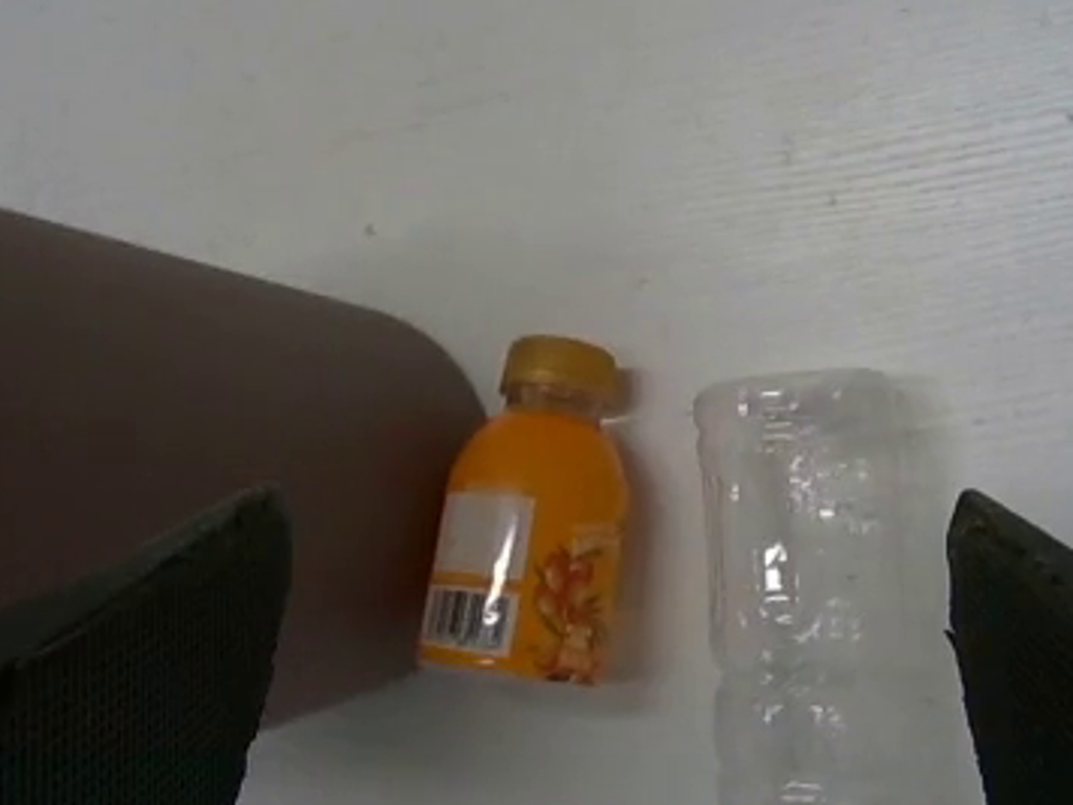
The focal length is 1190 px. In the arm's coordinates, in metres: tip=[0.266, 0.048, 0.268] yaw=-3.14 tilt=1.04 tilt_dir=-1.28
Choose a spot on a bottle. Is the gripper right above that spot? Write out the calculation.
Bottle: pixel (522, 601)
Spot straight below the gripper: (993, 505)
Offset right in the image ≈ -0.133 m
Offset up in the image ≈ -0.032 m
Image right, in the arm's axes = (cos(yaw), sin(yaw)) = (cos(-3.14), sin(-3.14)) = (-1.000, -0.002)
Image up, in the arm's axes = (-sin(yaw), cos(yaw)) = (0.002, -1.000)
Move = offset right · image right + offset up · image up = -0.133 · (-1.000, -0.002) + (-0.032) · (0.002, -1.000) = (0.133, 0.032) m
New position = tip + move = (0.266, 0.048) + (0.133, 0.032) = (0.399, 0.080) m
Distance to move = √(0.133² + 0.032²) = 0.137 m
Lined up (within 0.02 m)? 0.137 ≥ 0.02, so no
